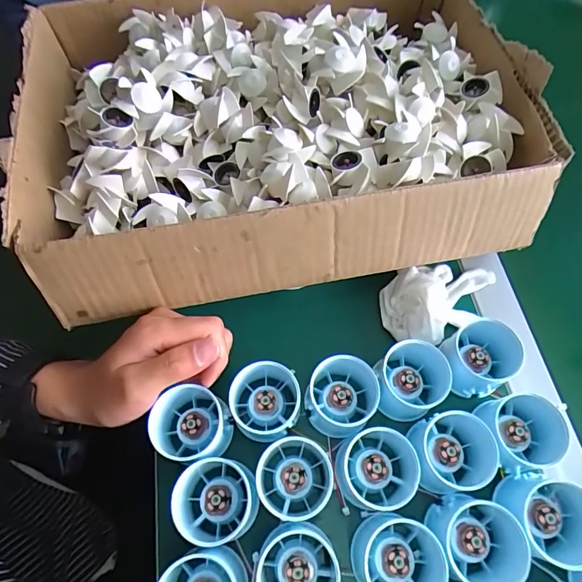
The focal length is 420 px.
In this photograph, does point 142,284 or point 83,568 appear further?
point 83,568

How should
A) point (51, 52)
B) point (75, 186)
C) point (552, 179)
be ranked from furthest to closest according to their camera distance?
point (51, 52), point (75, 186), point (552, 179)

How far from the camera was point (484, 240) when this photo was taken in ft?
1.136

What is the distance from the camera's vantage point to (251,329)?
1.444ft

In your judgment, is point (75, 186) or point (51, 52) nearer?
point (75, 186)

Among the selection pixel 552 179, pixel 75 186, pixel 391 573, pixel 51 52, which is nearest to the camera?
pixel 391 573

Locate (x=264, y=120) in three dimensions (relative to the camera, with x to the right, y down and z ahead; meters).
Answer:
(-0.024, -0.158, 0.383)

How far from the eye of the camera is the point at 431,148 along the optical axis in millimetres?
327

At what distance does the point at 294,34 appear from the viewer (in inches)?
14.71

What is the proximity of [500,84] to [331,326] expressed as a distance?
0.896 ft

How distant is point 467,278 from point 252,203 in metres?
0.219

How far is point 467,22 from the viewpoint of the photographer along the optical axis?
409 millimetres

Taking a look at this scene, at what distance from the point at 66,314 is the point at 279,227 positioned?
179 mm

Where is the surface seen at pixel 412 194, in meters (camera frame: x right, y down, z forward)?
(0.088, -0.070, 0.298)

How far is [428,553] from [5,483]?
17.41 inches

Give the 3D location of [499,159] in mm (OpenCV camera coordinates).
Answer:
(168, -106, 331)

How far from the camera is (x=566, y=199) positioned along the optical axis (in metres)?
0.846

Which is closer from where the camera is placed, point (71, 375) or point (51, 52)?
point (71, 375)

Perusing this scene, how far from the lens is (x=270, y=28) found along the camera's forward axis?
0.413m

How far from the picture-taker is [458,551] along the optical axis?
29.2 centimetres

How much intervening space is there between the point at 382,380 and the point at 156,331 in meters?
0.174

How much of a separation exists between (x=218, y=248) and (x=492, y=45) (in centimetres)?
31.7

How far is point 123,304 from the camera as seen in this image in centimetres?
32.7
